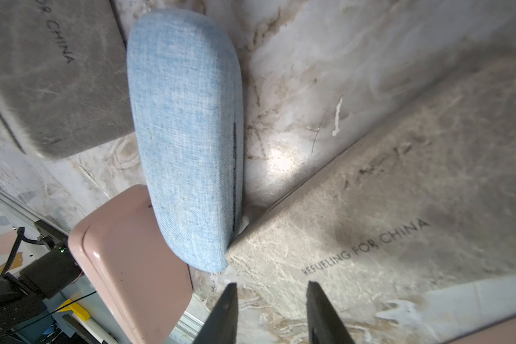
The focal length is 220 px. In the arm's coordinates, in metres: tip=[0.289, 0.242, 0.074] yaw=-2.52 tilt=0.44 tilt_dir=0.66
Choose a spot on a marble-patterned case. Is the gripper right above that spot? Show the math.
Marble-patterned case: at (404, 197)
Going straight down, the gripper lands at: (294, 253)
Error right in the image ≈ 0.040 m
Error up in the image ≈ 0.045 m
Image right, in the arm's axes = (cos(yaw), sin(yaw)) = (cos(-2.52), sin(-2.52)) = (-0.813, -0.582)
Image up, in the arm's axes = (-sin(yaw), cos(yaw)) = (0.582, -0.813)
Move = error right * image right + error up * image up = 0.040 * (-0.813, -0.582) + 0.045 * (0.582, -0.813) = (-0.006, -0.060) m
Goal = tip + move = (0.289, 0.242) + (-0.006, -0.060) = (0.283, 0.182) m
Length of the move = sqrt((-0.006)^2 + (-0.060)^2) = 0.060 m
Lined up (within 0.02 m)? 0.060 >= 0.02, so no
